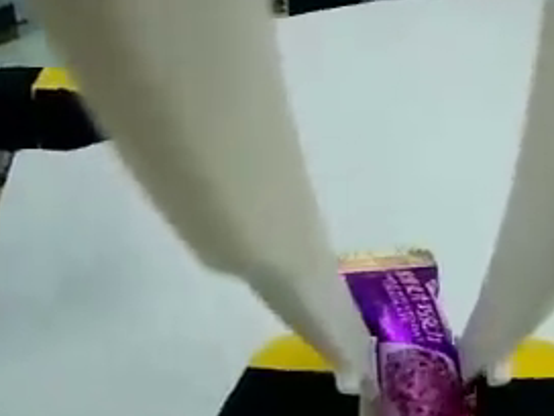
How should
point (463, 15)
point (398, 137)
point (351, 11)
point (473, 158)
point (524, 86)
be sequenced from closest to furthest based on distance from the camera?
point (473, 158)
point (398, 137)
point (524, 86)
point (463, 15)
point (351, 11)

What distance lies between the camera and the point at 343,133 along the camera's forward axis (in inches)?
9.95

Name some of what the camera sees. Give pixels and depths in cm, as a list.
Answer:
- purple foil packet (406, 372): 10.4 cm

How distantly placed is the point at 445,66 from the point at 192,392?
1.009 feet

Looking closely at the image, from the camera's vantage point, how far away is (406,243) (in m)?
0.170

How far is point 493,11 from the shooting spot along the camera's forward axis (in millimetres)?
471

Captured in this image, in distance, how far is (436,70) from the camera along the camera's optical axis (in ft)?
1.037

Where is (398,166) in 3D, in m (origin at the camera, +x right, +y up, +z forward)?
(0.063, 0.021, 0.215)

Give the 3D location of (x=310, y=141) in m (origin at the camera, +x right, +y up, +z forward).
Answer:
(0.020, 0.039, 0.250)

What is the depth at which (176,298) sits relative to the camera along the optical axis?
0.554ft

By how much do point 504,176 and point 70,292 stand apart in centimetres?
21.6

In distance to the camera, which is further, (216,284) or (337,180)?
(337,180)

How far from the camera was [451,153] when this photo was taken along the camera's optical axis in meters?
0.216

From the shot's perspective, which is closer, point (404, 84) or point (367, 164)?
point (367, 164)

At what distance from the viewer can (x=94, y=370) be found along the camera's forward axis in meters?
0.145

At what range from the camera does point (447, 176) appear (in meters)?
0.200

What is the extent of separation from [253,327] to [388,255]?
5.4 centimetres

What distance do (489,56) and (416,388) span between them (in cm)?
32.9
